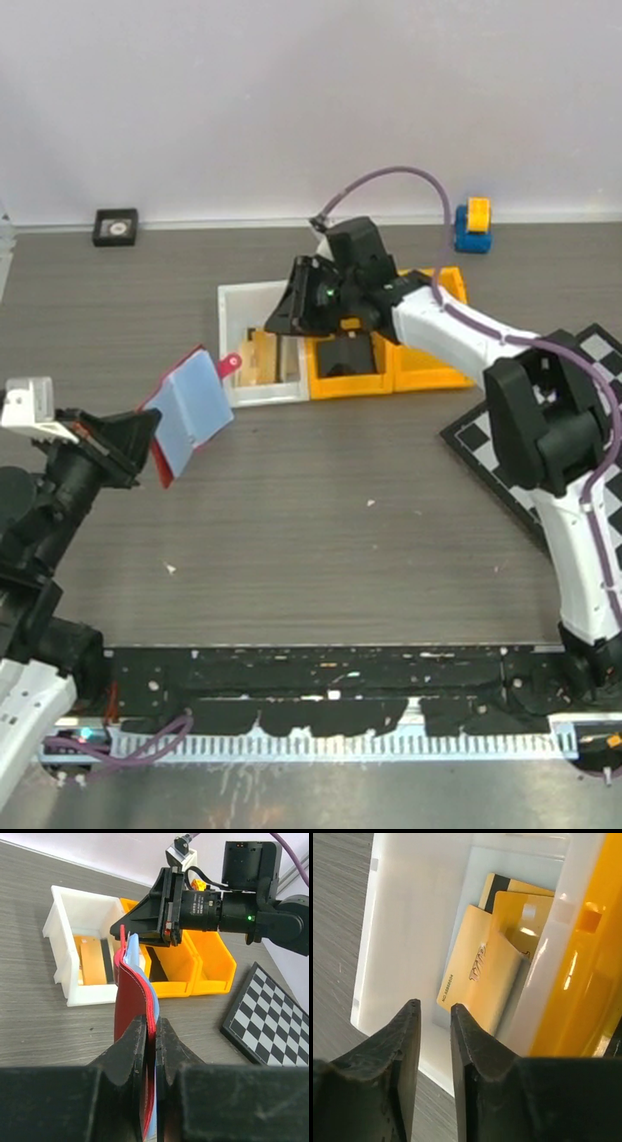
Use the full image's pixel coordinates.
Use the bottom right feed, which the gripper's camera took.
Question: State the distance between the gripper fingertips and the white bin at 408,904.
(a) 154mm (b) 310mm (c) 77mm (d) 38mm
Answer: (c) 77mm

